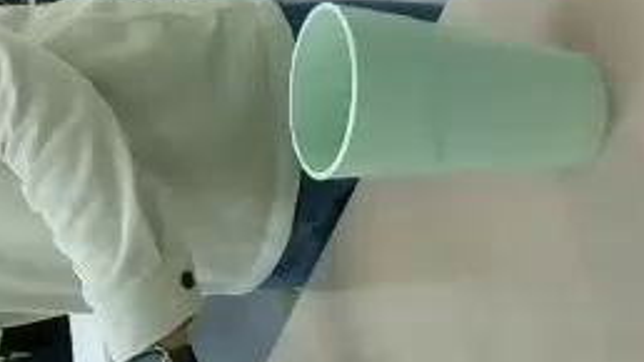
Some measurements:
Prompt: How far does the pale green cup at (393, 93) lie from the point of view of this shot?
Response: Estimated at 40.8cm.

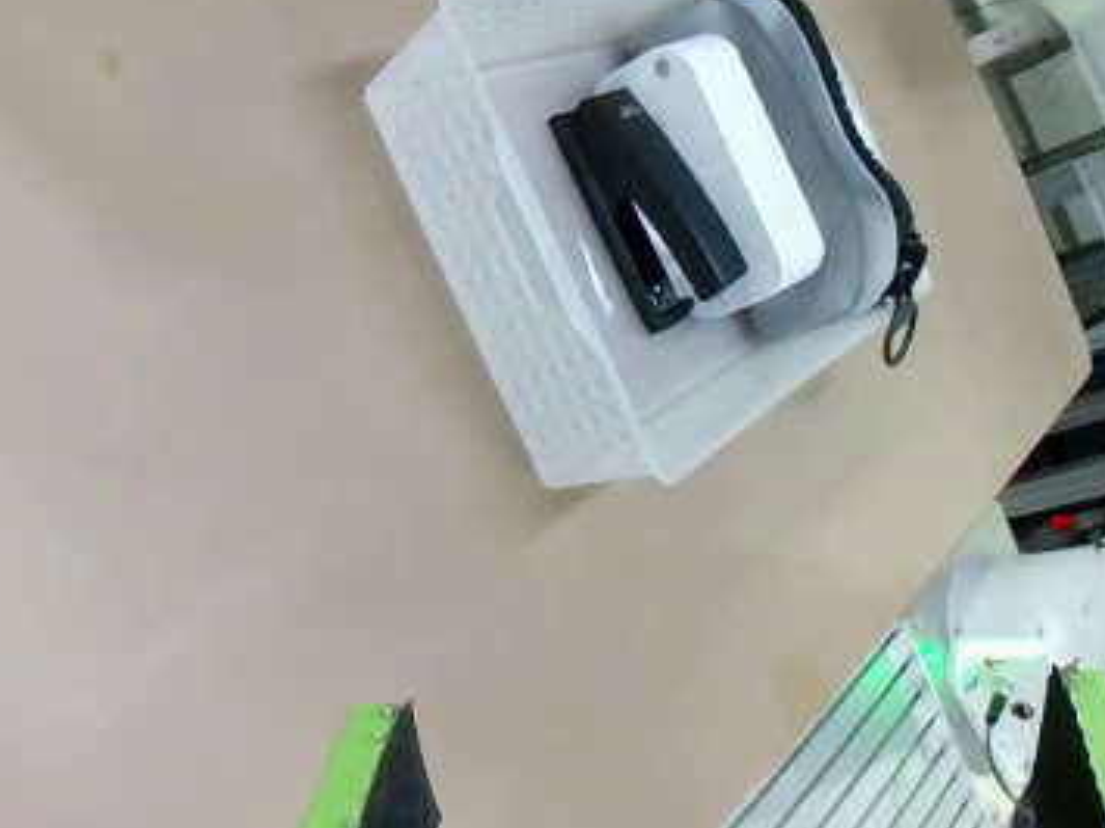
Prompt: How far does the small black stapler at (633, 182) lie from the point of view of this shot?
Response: Estimated at 53.6cm.

